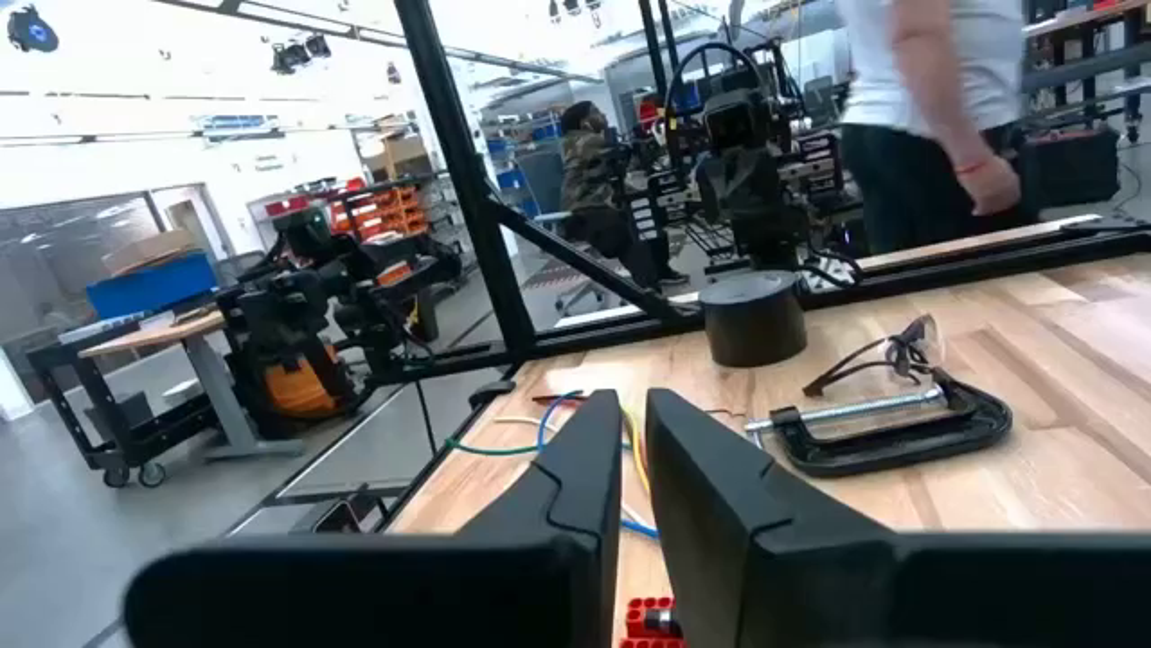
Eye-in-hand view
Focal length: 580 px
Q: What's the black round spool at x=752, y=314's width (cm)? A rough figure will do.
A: 10 centimetres
